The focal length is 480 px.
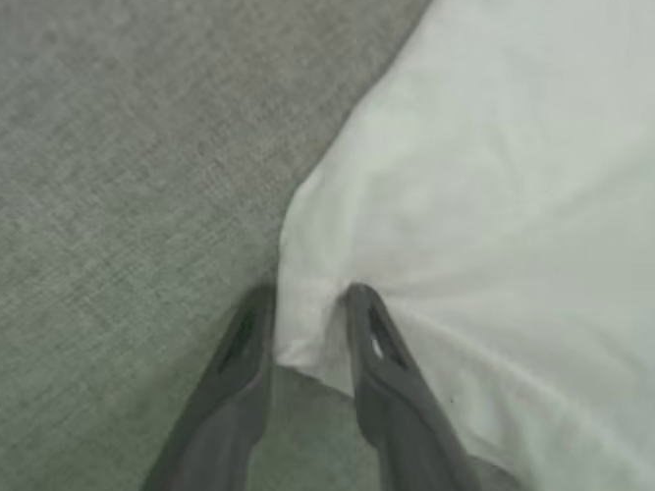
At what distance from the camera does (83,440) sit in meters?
0.089

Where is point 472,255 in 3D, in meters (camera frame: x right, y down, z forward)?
(0.028, 0.002, 0.097)

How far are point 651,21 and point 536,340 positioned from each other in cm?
6.5

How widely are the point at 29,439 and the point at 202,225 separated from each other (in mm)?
55

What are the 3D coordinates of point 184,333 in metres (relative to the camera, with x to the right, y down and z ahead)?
(-0.027, 0.017, 0.088)

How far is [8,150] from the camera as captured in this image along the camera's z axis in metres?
0.080

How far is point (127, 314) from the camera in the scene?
0.086m

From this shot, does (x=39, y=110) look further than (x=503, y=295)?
No

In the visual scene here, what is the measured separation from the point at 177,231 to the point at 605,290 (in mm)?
88

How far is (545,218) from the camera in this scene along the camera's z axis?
0.321ft

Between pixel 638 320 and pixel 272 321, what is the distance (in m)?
0.078

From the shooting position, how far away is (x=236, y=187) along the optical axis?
0.085 m

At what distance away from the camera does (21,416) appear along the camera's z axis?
8.7 cm

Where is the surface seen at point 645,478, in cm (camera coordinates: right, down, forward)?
(7.2, 5.3, 10.9)

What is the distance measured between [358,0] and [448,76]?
2.1 cm

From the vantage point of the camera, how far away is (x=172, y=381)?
90mm

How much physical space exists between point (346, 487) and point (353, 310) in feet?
0.134

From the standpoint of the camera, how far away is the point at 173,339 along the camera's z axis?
8.8 cm

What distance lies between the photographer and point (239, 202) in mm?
86

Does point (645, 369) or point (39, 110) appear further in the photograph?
point (645, 369)
